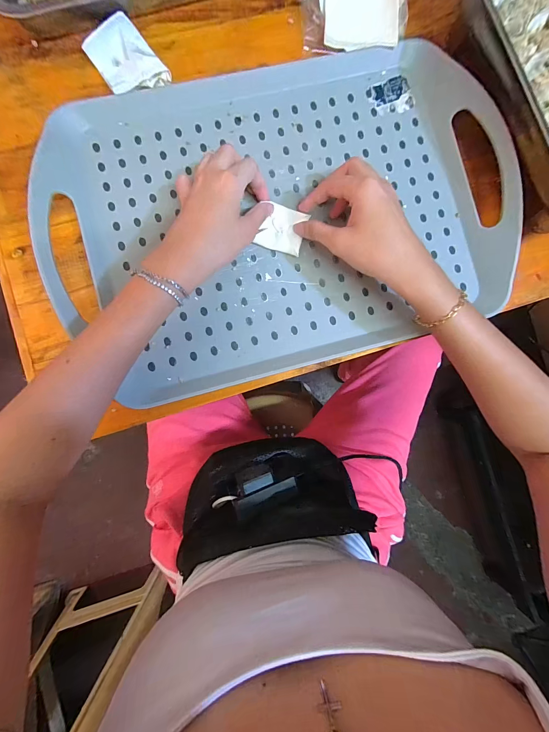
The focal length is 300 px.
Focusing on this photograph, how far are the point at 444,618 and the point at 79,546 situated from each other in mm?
1122

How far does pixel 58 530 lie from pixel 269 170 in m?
1.148

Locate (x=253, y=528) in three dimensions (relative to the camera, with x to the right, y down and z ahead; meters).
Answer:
(-0.023, 0.180, 0.336)

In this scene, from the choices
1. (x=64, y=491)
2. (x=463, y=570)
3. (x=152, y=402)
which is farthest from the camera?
(x=463, y=570)

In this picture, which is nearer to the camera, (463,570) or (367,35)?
(367,35)

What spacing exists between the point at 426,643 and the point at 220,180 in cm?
35.1

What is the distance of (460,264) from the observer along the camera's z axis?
1.063ft

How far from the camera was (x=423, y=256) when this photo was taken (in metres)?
0.251

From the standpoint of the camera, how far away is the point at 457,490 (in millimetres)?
1067

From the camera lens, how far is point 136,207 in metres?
0.307

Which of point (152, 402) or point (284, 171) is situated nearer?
point (152, 402)

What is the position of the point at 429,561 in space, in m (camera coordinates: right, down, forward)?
(0.538, 0.677, 1.049)

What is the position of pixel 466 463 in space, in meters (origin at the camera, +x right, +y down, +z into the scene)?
(0.664, 0.336, 1.047)

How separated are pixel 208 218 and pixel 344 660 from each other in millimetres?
314

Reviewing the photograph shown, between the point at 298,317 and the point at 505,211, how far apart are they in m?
0.231

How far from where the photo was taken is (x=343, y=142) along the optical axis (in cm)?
32.5

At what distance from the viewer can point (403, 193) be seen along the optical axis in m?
0.327

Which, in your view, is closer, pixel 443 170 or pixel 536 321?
pixel 443 170

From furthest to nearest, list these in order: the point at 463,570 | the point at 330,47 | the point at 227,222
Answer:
the point at 463,570 > the point at 330,47 > the point at 227,222

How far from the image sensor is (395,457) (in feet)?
1.652

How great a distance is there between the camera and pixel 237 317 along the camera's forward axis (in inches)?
12.15

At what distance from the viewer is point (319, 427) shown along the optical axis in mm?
514

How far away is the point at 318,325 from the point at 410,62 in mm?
300
